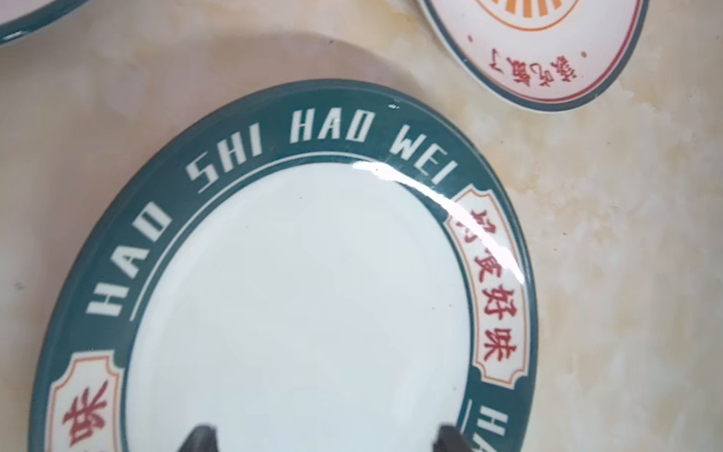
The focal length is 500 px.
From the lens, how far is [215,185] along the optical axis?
162 millimetres

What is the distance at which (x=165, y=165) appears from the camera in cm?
14.3

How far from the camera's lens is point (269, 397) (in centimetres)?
19.1

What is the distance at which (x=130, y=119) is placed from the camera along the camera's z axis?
0.518 feet

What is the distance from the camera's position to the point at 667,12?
32.5cm

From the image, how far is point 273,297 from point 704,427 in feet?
1.126

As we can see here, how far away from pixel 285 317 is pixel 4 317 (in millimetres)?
91

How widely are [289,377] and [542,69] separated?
0.600 ft

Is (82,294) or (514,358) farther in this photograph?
(514,358)

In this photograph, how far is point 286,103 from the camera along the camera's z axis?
16.3 centimetres

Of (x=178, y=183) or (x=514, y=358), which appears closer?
(x=178, y=183)

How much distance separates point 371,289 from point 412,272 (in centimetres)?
2.1

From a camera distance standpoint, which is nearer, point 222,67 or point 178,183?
point 178,183

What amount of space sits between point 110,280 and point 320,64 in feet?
0.352

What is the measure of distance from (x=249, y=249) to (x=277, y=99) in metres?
0.052

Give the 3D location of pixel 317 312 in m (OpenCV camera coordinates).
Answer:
(-0.018, 0.031, 0.200)

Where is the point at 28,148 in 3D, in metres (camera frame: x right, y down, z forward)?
(-0.102, -0.022, 0.143)

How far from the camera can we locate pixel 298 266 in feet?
0.629

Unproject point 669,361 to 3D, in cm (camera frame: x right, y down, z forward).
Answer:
(19.7, 7.9, 35.0)

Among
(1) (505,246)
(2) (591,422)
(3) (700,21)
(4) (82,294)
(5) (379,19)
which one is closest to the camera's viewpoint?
(4) (82,294)

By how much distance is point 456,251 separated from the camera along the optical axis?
229mm

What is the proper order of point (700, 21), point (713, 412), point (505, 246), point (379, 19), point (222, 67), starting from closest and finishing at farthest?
point (222, 67), point (379, 19), point (505, 246), point (700, 21), point (713, 412)

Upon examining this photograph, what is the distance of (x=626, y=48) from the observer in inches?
10.71
